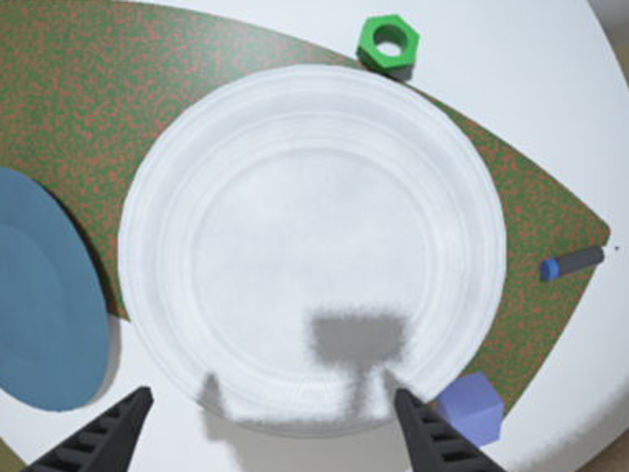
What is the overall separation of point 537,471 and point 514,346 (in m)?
0.216

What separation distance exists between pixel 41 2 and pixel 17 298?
240 millimetres

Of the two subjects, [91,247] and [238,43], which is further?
[91,247]

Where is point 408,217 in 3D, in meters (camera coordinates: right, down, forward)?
(0.058, -0.012, 0.208)

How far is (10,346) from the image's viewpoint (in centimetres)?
21.6

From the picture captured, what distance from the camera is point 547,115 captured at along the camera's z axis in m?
0.200

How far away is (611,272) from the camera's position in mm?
228

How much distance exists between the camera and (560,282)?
0.744ft

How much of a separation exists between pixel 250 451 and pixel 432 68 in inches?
12.65

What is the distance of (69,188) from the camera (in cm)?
19.7

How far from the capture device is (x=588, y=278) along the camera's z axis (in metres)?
0.227

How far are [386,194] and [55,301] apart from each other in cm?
25.3

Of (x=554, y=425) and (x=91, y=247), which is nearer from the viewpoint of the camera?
(x=91, y=247)

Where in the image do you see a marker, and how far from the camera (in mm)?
(575, 262), 208 mm

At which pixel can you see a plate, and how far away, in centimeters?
(311, 250), 21.0 centimeters

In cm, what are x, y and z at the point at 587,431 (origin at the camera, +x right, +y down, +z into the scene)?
(33.2, 21.4, 27.2)

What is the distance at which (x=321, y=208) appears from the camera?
0.205m

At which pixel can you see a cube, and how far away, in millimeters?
[472, 408], 205 millimeters

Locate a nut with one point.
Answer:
(396, 33)

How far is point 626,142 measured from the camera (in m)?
0.204
